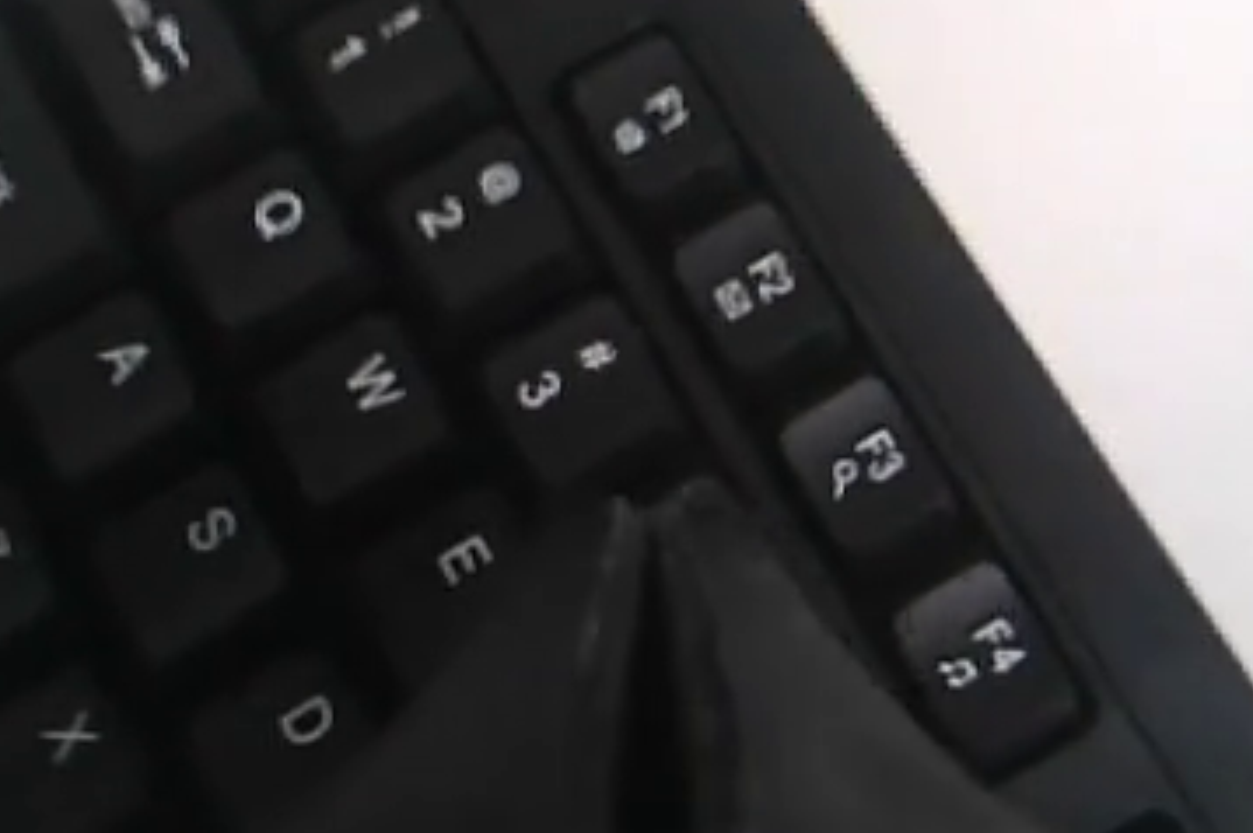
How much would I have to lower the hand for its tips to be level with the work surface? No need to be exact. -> The tips are 2 inches up.
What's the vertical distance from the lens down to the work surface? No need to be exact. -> The camera is at 7 inches.
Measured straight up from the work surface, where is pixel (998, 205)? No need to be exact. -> It's 0 inches up.
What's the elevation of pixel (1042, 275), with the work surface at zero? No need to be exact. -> It's 0 inches up.
